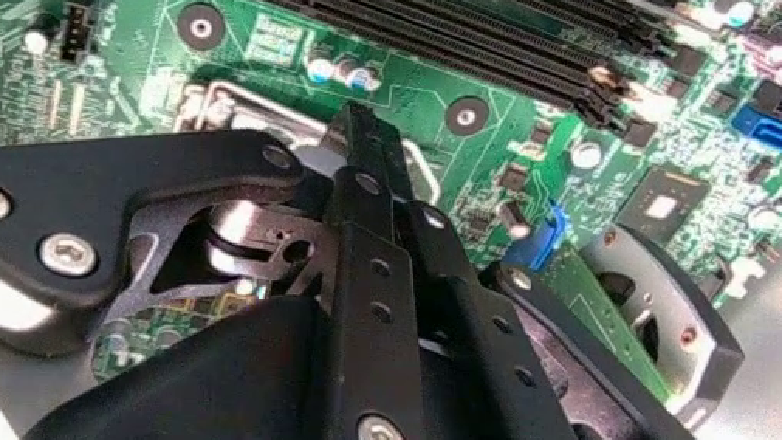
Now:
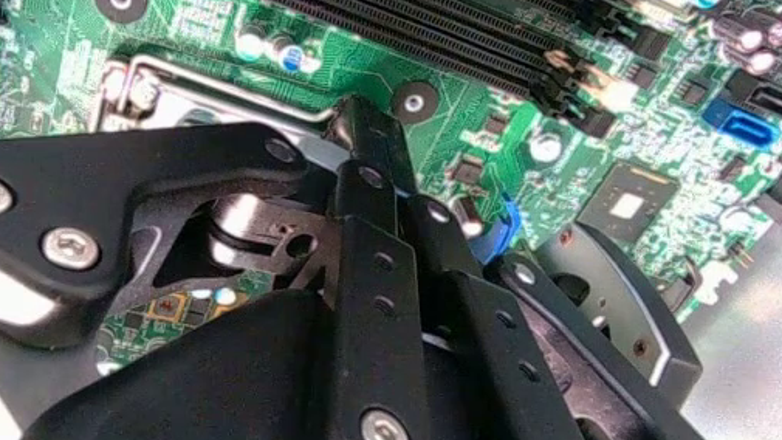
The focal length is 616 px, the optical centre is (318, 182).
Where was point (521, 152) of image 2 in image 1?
[563, 160]
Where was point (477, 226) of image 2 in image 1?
[524, 229]
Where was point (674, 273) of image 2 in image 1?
[704, 269]
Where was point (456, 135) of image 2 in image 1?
[503, 145]
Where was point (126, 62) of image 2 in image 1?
[204, 86]
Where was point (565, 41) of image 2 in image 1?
[606, 58]
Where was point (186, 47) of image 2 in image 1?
[259, 71]
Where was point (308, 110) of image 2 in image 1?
hidden
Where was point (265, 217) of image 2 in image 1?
moved
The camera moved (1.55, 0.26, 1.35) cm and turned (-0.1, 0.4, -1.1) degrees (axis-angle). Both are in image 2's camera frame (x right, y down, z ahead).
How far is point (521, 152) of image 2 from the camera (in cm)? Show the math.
In image 1: (563, 160)
Lens distortion: small
With the camera's turn undone = (563, 160) rotated by (0.1, -0.4, 1.1) degrees = (558, 164)
Parallax in x = 558 - 521 = 37 px
Pixels from centre = 558 - 318 = 240 px
Depth = (focal length * move right - pixels from centre * move ahead) / parallax = (616 * 1.55 - 240 * 1.35) / 37 = (954.8 - 324) / 37 = 630.8 / 37 = 17.0 cm
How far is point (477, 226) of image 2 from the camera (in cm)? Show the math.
In image 1: (524, 229)
Lens distortion: small
With the camera's turn undone = (524, 229) rotated by (0.1, -0.4, 1.1) degrees = (518, 232)
Parallax in x = 518 - 477 = 41 px
Pixels from centre = 518 - 318 = 200 px
Depth = (focal length * move right - pixels from centre * move ahead) / parallax = (616 * 1.55 - 200 * 1.35) / 41 = (954.8 - 270) / 41 = 684.8 / 41 = 16.7 cm
